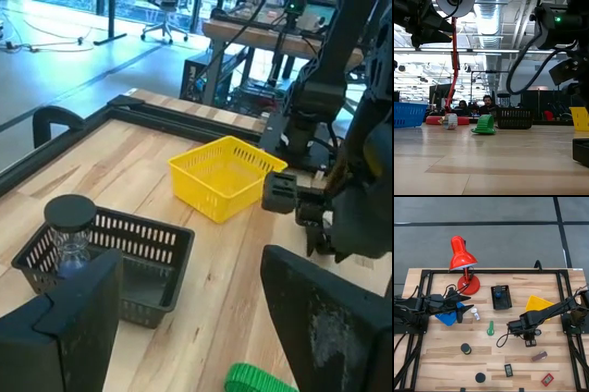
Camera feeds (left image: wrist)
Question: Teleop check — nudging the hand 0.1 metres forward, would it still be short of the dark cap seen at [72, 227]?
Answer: Yes.

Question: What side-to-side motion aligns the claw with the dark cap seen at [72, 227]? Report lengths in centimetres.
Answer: Left 9.0 centimetres.

